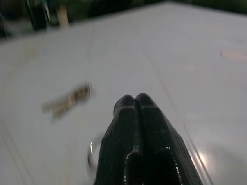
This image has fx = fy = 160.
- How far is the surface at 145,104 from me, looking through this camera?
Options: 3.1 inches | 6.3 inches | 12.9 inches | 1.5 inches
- 3.1 inches
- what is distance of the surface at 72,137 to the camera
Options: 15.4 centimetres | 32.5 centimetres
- 15.4 centimetres
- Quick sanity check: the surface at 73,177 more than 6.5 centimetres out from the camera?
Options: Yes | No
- Yes
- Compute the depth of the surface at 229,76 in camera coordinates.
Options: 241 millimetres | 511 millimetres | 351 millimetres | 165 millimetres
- 241 millimetres
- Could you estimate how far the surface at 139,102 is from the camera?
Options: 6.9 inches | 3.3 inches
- 3.3 inches
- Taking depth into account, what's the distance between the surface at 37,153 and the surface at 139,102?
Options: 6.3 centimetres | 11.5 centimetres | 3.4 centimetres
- 11.5 centimetres
